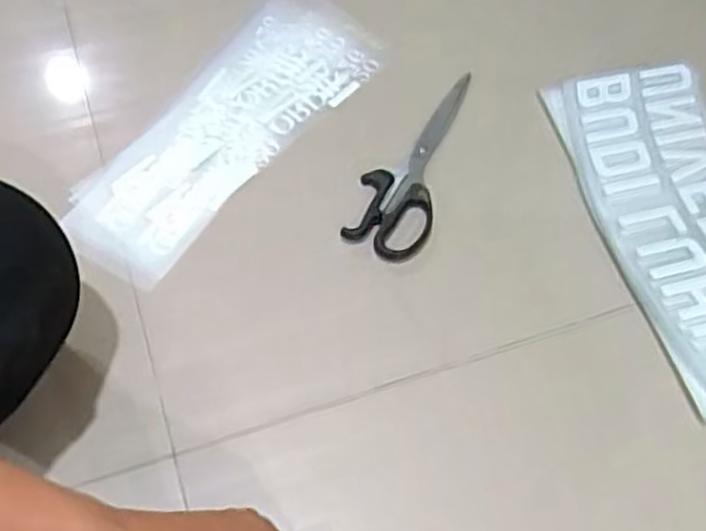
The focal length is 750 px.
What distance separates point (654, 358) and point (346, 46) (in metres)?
0.368

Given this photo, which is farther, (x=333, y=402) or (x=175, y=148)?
(x=175, y=148)

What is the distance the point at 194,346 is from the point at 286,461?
0.106 m

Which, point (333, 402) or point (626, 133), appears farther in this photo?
point (626, 133)

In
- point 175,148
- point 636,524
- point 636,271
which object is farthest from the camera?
point 175,148

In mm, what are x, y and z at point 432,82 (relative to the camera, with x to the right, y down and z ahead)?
(69, -158, 651)

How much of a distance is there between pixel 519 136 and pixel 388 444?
0.295m

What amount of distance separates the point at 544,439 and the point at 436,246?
164mm

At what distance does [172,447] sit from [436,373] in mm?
186

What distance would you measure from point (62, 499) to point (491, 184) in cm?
40.9

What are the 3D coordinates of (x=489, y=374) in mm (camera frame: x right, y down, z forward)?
(96, 77, 530)

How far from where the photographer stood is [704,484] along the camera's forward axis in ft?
1.642

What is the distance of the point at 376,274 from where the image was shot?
1.860 feet

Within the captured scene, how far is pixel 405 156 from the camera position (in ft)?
1.995

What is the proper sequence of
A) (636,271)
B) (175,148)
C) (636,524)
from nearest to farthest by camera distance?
(636,524)
(636,271)
(175,148)

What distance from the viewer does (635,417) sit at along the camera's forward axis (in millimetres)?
518

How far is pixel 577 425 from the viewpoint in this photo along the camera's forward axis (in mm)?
514

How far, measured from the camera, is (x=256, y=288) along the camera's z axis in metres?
0.554

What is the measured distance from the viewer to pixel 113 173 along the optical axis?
23.55 inches

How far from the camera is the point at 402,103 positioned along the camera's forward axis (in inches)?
24.93

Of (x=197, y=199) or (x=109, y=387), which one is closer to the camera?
(x=109, y=387)

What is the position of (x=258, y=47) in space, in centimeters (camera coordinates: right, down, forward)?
(-8.3, -19.1, 66.0)

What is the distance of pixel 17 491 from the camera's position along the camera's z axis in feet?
1.077
